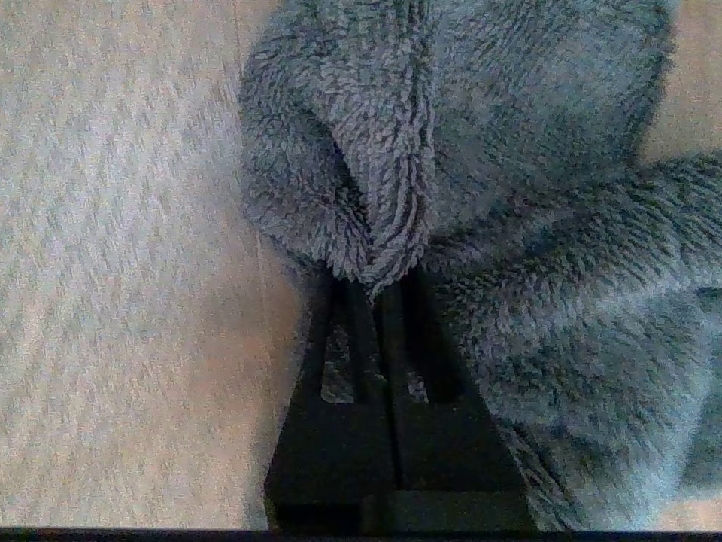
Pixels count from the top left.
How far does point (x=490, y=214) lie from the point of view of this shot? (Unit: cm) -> 15.1 centimetres
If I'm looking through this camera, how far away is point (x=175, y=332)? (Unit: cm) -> 14.5 centimetres
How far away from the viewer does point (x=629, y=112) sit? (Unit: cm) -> 16.0 centimetres
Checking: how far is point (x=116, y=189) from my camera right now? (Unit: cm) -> 14.0 centimetres
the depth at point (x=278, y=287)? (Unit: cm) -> 15.2 centimetres
